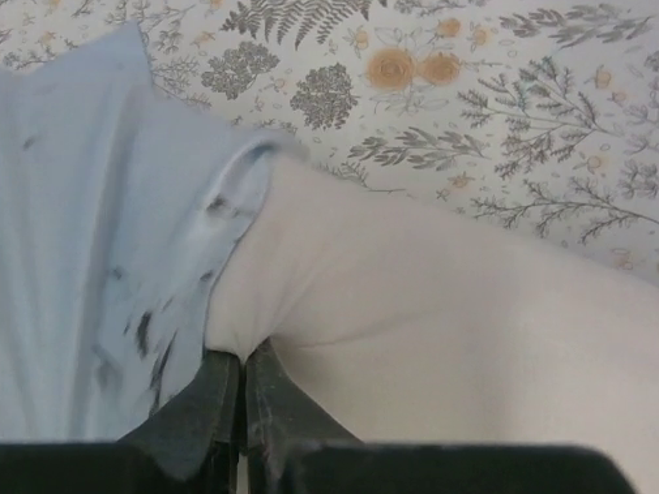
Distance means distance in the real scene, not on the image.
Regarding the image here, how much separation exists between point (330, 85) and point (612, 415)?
359 millimetres

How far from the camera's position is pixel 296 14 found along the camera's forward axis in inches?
21.01

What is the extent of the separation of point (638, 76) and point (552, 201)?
11.5 centimetres

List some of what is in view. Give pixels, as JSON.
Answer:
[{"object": "pillow", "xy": [497, 348]}]

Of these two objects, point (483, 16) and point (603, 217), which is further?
point (483, 16)

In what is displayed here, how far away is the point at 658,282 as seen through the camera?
43.0 cm

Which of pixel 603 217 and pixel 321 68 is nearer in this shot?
pixel 603 217

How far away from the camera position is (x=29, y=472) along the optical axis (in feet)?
0.100

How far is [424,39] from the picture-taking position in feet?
1.658

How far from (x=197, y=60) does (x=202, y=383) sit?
496 millimetres

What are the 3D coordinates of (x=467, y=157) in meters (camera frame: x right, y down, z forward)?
(0.107, -0.071, 0.473)

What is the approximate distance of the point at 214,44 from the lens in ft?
1.777

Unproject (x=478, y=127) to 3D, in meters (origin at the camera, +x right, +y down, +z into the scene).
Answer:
(0.116, -0.095, 0.478)

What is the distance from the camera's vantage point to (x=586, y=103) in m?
0.469

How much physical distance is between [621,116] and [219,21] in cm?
35.6

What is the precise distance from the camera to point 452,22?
19.87 inches

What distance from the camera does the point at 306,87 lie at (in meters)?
0.513

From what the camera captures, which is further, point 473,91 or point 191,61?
point 191,61
